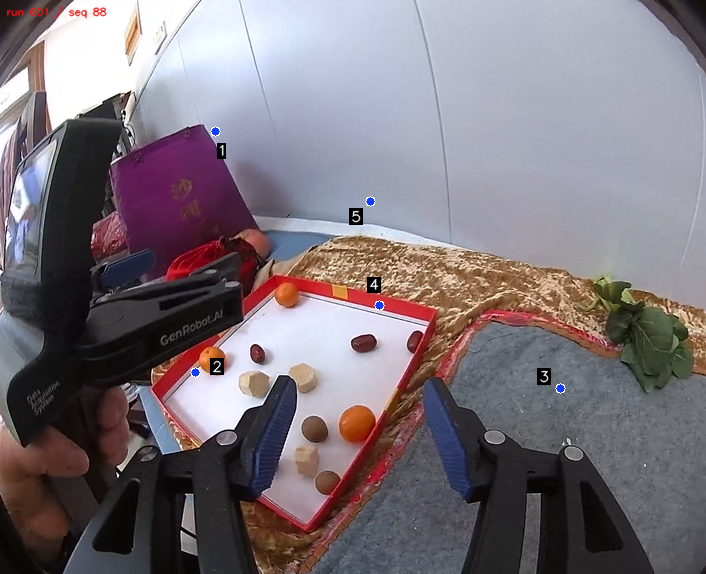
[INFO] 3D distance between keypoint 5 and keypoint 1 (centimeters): 57.0
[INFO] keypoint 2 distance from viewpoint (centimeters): 33.1
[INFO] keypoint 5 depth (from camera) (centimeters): 52.6
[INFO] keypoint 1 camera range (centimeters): 69.9
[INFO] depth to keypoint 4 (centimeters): 36.0
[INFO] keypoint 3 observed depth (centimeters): 21.5
